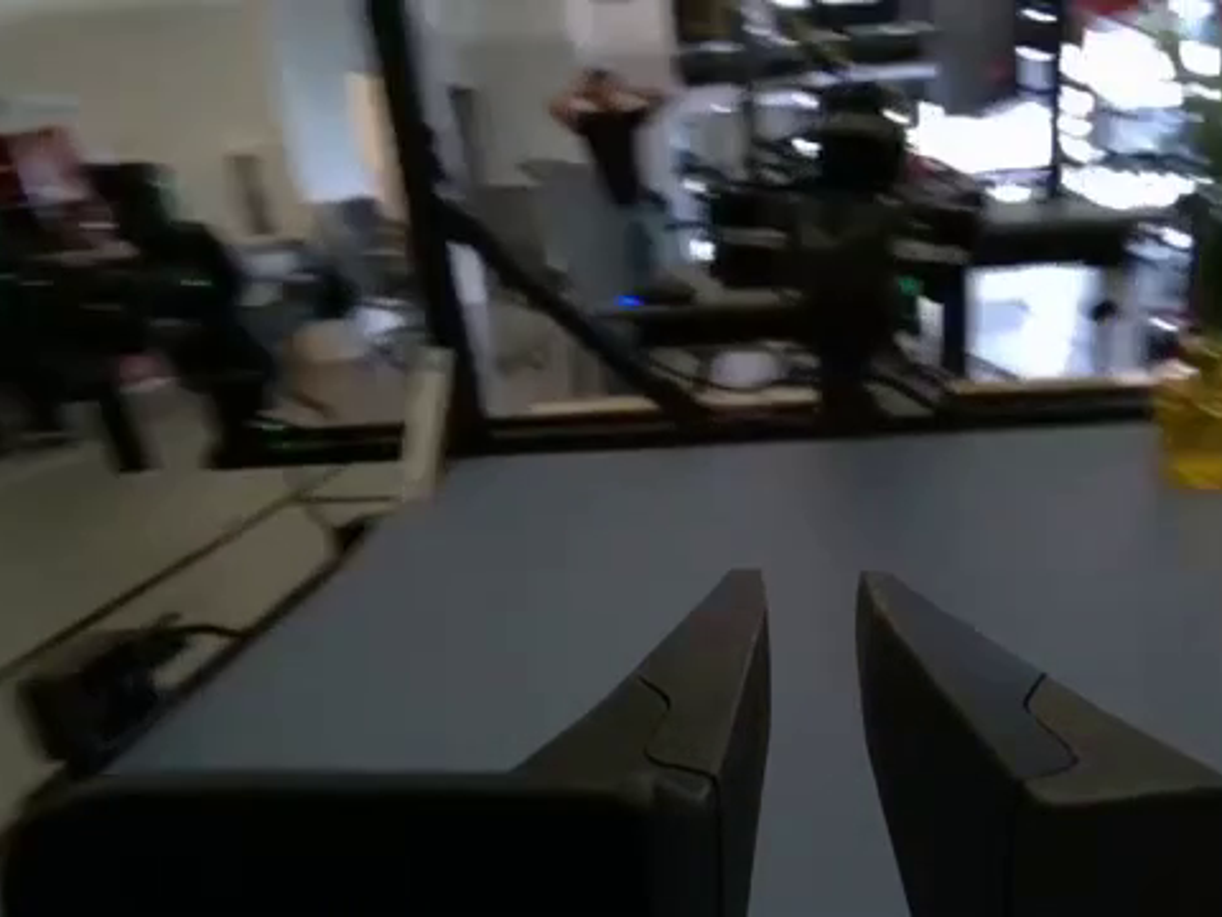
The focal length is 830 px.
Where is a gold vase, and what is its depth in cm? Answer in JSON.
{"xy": [1207, 385], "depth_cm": 57.3}
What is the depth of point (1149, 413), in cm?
73.3
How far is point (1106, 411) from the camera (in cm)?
73.6
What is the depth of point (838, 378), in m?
0.75
